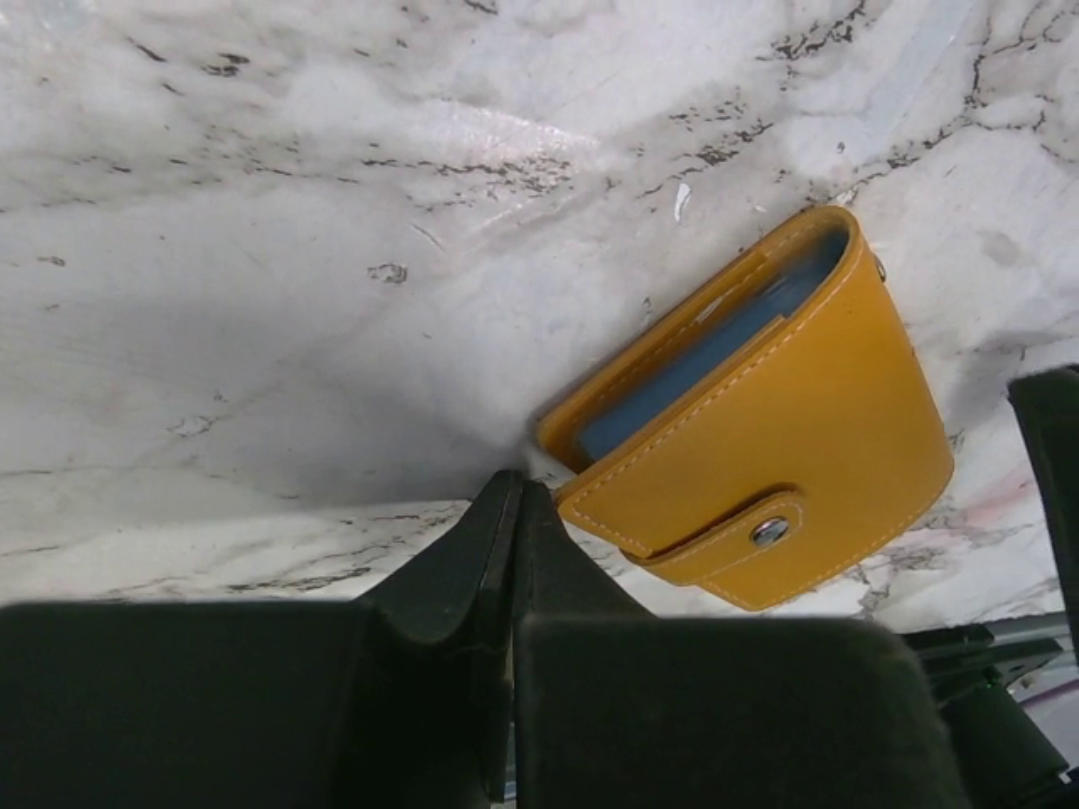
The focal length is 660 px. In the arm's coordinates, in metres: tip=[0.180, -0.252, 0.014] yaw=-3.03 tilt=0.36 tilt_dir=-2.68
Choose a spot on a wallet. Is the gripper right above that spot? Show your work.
Wallet: pixel (762, 439)
Spot straight below the gripper: (511, 485)
Gap right in the image ≈ 0.047 m
Gap up in the image ≈ 0.019 m
Image right, in the arm's axes = (cos(yaw), sin(yaw)) = (cos(-3.03), sin(-3.03)) = (-0.994, -0.111)
Image up, in the arm's axes = (-sin(yaw), cos(yaw)) = (0.111, -0.994)
Move = gap right × image right + gap up × image up = 0.047 × (-0.994, -0.111) + 0.019 × (0.111, -0.994) = (-0.045, -0.024) m
Goal = tip + move = (0.180, -0.252) + (-0.045, -0.024) = (0.135, -0.276) m
Distance to move = √((-0.045)² + (-0.024)²) = 0.051 m
Lined up (within 0.02 m)? 0.051 ≥ 0.02, so no
